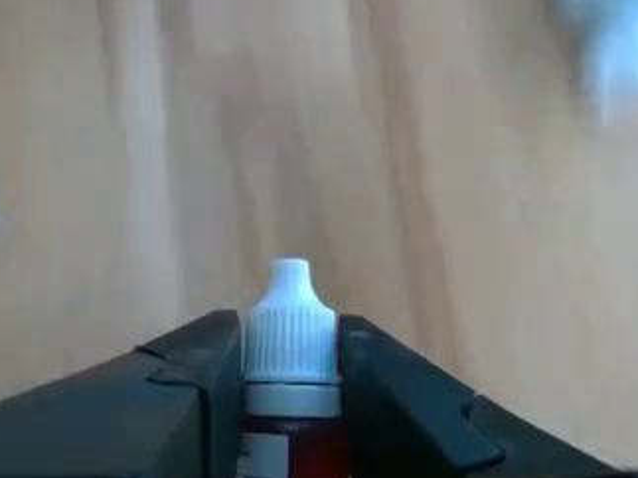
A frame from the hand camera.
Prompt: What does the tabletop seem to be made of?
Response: Light-colored wood

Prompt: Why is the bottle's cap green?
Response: It's white, not green.

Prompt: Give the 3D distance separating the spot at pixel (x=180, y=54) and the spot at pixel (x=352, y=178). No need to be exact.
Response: The distance is about 5 centimeters.

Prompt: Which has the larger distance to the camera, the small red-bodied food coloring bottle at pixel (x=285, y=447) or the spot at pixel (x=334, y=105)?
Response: That would be the spot at pixel (x=334, y=105).

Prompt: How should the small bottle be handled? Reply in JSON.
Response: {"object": "small bottle", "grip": "gentle but firm", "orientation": "keep upright", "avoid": "squeezing hard"}

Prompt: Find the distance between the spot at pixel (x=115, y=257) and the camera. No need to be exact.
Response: Roughly 13 centimeters from the viewpoint.

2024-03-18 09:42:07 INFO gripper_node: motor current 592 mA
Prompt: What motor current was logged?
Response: The logged motor current was 592 mA.

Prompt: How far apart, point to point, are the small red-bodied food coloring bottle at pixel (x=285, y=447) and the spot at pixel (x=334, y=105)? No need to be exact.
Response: approx 8 centimeters

